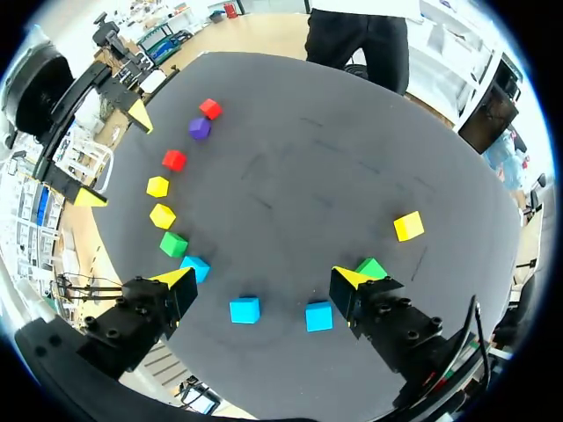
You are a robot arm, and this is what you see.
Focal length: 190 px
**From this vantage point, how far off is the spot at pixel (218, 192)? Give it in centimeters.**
29.4 centimeters

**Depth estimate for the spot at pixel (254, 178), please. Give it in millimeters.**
285 millimeters

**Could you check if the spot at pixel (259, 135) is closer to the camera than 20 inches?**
yep

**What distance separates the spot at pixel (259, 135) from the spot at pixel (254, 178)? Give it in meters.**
0.083 meters

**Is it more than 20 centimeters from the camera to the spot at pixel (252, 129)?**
yep

